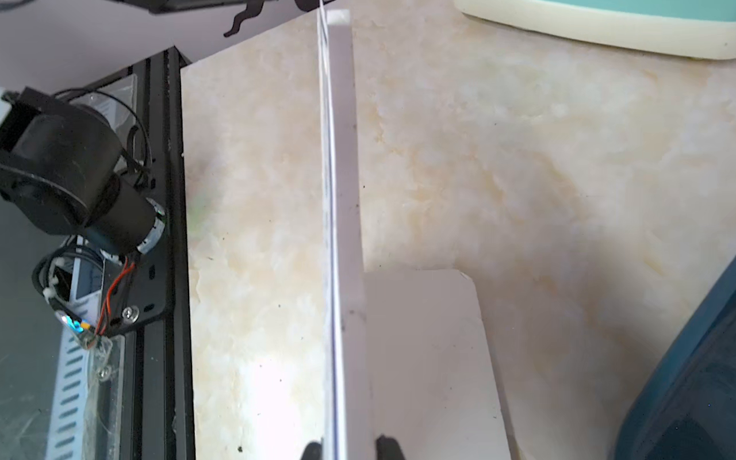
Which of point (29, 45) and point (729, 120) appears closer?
point (729, 120)

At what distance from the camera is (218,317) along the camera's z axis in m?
0.34

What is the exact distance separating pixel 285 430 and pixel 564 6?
1.416 ft

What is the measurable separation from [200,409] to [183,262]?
0.459ft

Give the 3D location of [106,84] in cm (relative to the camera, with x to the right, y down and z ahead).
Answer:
(-39.6, -20.4, 57.6)

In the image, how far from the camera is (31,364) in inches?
14.03

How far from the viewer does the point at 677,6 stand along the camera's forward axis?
13.23 inches

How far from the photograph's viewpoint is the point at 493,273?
309 mm

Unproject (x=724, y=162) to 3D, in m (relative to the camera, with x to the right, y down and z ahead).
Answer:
(0.278, -0.048, 0.314)

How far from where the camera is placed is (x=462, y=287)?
30.5 cm

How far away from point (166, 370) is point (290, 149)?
23.7 cm

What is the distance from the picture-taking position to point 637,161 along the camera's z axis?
330 mm

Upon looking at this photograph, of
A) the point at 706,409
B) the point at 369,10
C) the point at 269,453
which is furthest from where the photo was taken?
the point at 369,10

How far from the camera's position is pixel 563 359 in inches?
10.61

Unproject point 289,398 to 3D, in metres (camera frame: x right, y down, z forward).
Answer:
(-0.062, 0.122, 0.294)

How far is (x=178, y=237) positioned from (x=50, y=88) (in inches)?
15.50

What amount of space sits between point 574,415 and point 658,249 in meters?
0.13

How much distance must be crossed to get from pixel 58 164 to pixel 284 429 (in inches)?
9.74

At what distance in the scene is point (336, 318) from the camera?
0.08 m

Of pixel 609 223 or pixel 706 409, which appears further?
pixel 609 223

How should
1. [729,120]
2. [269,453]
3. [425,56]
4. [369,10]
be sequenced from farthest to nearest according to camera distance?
[369,10], [425,56], [729,120], [269,453]

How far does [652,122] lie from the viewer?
1.132ft

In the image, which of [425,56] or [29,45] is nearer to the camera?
[425,56]
